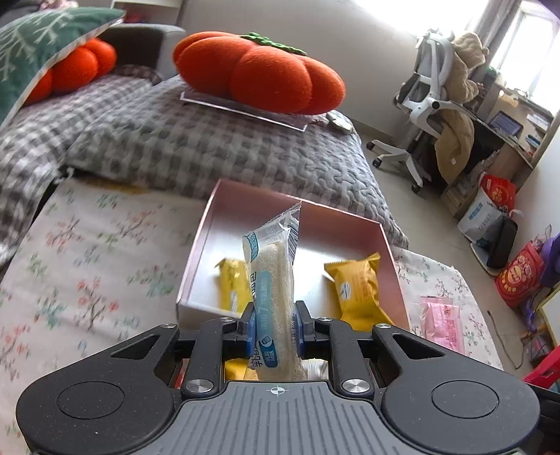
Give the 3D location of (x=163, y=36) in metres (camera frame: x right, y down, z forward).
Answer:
(-0.301, -0.505, 0.518)

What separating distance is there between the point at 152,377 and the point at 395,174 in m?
1.967

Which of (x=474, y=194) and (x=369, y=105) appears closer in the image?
(x=474, y=194)

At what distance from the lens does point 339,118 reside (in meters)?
0.638

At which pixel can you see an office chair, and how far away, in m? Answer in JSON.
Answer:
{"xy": [428, 103], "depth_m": 1.306}

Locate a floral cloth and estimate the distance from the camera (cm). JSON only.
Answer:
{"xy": [80, 282], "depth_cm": 22.2}

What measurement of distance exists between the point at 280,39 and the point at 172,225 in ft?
6.593

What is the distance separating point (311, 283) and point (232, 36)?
481mm

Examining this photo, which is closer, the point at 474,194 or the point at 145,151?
the point at 145,151

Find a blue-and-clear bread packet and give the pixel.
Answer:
(271, 279)

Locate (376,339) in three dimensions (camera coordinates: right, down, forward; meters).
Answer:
(0.034, 0.039, 0.084)

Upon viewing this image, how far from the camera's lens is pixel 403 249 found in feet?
1.509

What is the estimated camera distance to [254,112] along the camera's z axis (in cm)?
45.4

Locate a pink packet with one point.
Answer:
(442, 326)

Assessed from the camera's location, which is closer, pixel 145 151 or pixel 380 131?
pixel 145 151

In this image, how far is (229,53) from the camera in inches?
14.97

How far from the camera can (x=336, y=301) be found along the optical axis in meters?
0.320

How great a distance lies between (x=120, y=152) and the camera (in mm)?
330

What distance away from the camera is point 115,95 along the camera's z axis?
1.433 ft

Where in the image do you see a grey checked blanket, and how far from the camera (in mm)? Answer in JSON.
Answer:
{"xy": [206, 146], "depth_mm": 366}

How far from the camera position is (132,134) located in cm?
33.8

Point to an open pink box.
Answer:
[206, 229]

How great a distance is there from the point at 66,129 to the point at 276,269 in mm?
432
